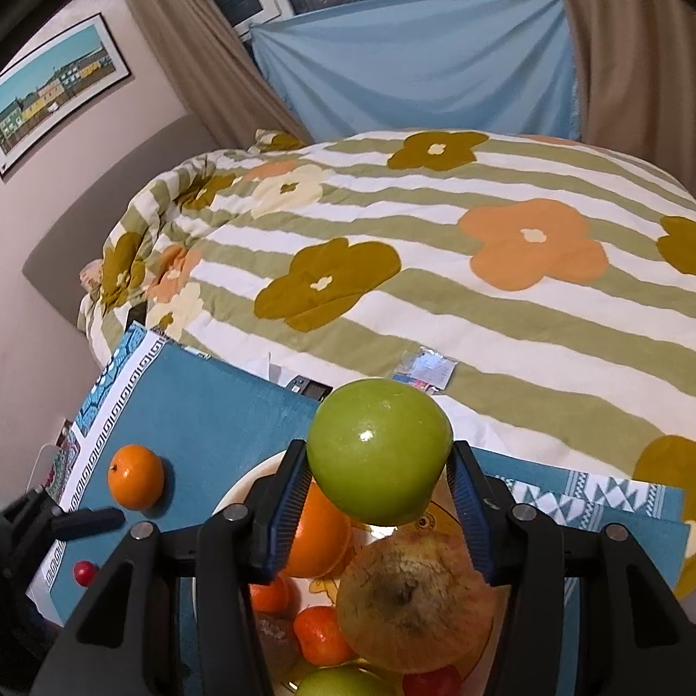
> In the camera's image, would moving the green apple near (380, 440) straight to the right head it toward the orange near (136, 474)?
no
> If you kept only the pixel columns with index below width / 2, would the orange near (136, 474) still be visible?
yes
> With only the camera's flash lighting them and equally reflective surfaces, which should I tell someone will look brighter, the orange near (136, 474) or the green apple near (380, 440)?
the green apple
